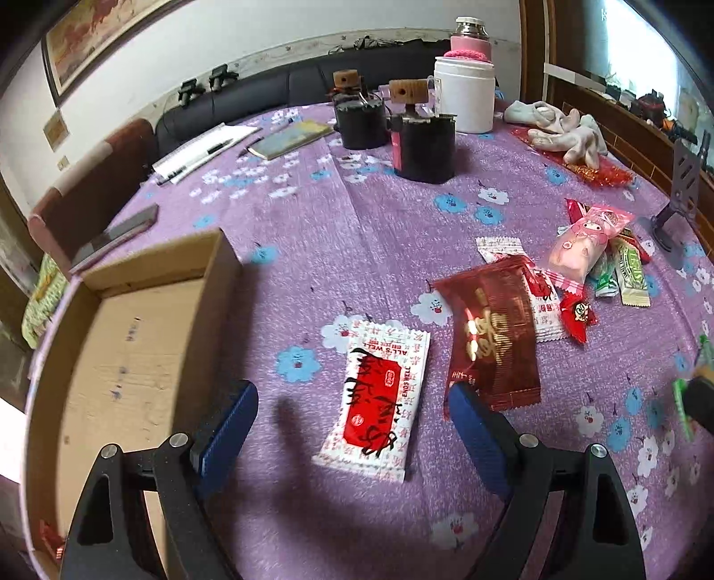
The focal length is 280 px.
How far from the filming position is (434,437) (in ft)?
0.355

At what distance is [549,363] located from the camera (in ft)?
0.381

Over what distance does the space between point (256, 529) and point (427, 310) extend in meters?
0.144

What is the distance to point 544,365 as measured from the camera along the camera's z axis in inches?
4.57

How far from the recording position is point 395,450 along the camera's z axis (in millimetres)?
100

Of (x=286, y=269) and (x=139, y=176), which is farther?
(x=139, y=176)

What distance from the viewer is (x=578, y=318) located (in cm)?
11.1

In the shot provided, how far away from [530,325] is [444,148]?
16.4 centimetres

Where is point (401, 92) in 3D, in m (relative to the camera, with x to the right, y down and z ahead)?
(0.040, -0.179, 0.174)

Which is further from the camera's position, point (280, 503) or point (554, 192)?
point (554, 192)

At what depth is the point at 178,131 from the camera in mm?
996

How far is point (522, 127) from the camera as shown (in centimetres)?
28.5

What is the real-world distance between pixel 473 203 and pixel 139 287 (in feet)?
0.971

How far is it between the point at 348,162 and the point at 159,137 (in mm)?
1486

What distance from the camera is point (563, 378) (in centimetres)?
10.9

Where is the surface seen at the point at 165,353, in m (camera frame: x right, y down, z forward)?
(-0.125, 0.031, 0.150)

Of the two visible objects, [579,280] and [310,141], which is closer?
[579,280]

